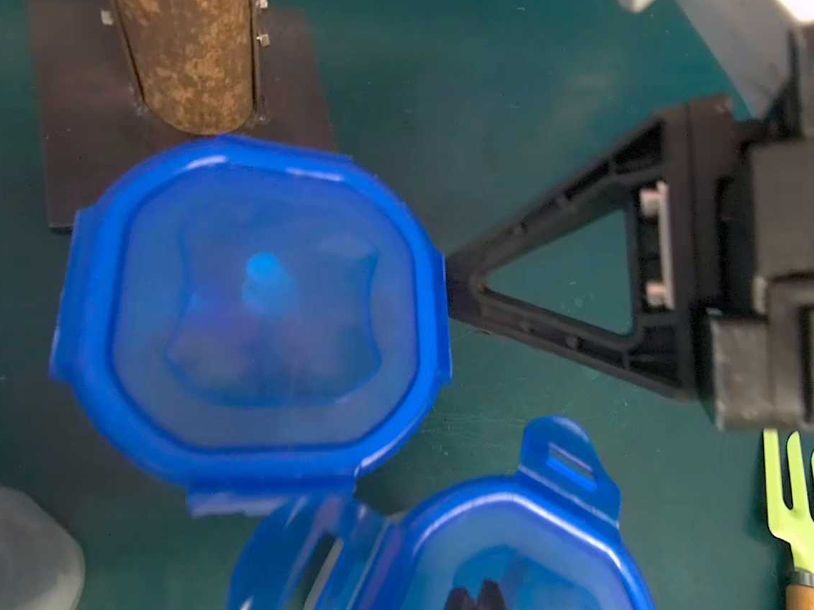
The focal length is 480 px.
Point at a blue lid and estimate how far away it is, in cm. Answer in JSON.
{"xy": [251, 340], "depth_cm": 10.8}
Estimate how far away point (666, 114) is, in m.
0.113
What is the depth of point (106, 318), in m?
0.097
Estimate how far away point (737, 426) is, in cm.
9.9
